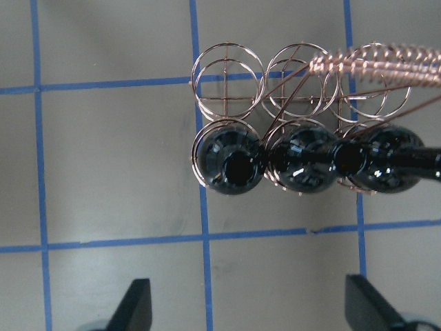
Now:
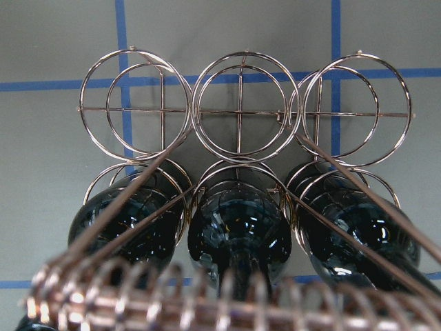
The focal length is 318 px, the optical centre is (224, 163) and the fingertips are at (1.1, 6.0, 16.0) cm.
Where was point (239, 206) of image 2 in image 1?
[307, 132]
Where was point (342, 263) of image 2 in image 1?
[380, 165]
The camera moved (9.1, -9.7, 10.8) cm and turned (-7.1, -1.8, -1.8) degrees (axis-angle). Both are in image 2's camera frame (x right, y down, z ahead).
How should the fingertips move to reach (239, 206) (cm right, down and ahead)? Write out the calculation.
Same point in image 1: (307, 132)
Lens distortion: small
Without the rotation = (307, 132) rotated by (7.1, 1.8, 1.8) degrees = (321, 94)
Shift in y = 94 - 206 = -112 px
Pixels from centre = 94 - 163 = -69 px
Depth = (focal length · move down - pixels from centre · move ahead) / shift = (318 · (-9.7) - (-69) · 10.8) / (-112) = (-3084.6 - (-745.2)) / (-112) = -2339.4 / (-112) = 20.9 cm
Right of the camera = (x - centre x) · depth / focal length = (239 - 224) · 20.9 / 318 = 1.0 cm
Down from the camera = (y - centre y) · depth / focal length = (206 - 163) · 20.9 / 318 = 2.8 cm
From the fingertips = (right, down, depth) - fingertips = (1.0, 2.8, 20.9) - (1.1, 6.0, 16.0) = (-0.1, -3.2, 4.9) cm
Between the fingers? no
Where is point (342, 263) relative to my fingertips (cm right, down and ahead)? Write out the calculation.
Same point in image 1: (380, 165)
Lens distortion: small
Without the rotation = (380, 165) rotated by (7.1, 1.8, 1.8) degrees = (394, 130)
Shift in y = 130 - 263 = -133 px
Pixels from centre = 130 - 163 = -33 px
Depth = (focal length · move down - pixels from centre · move ahead) / shift = (318 · (-9.7) - (-33) · 10.8) / (-133) = (-3084.6 - (-356.4)) / (-133) = -2728.2 / (-133) = 20.5 cm
Right of the camera = (x - centre x) · depth / focal length = (342 - 224) · 20.5 / 318 = 7.6 cm
Down from the camera = (y - centre y) · depth / focal length = (263 - 163) · 20.5 / 318 = 6.4 cm
From the fingertips = (right, down, depth) - fingertips = (7.6, 6.4, 20.5) - (1.1, 6.0, 16.0) = (6.5, 0.4, 4.5) cm
Between the fingers? no
